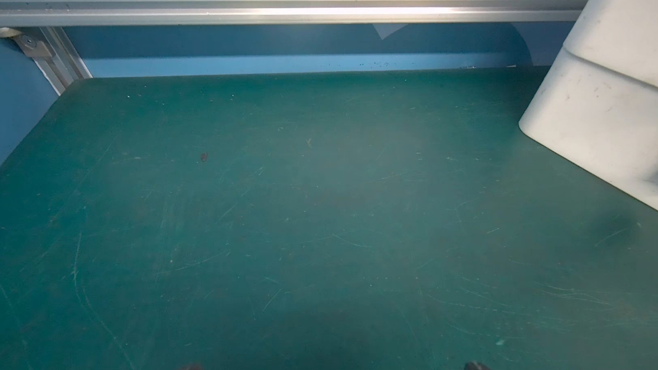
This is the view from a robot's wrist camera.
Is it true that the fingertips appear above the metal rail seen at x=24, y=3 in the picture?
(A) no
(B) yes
A
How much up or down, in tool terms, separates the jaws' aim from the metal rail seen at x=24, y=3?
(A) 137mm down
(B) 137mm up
B
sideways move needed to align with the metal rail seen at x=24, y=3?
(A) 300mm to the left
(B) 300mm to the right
A
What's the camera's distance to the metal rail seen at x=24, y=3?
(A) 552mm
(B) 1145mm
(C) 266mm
C
